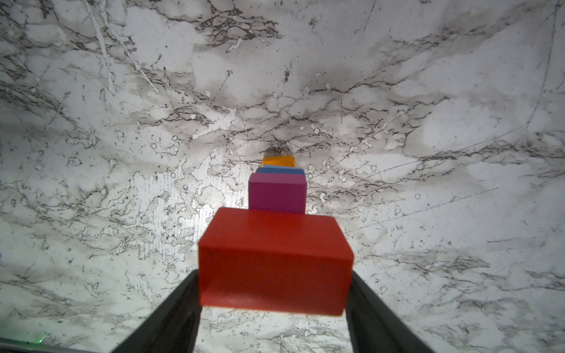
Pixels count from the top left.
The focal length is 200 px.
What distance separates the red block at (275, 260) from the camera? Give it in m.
Estimated at 0.073 m.

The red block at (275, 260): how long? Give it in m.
I'd guess 0.058 m.

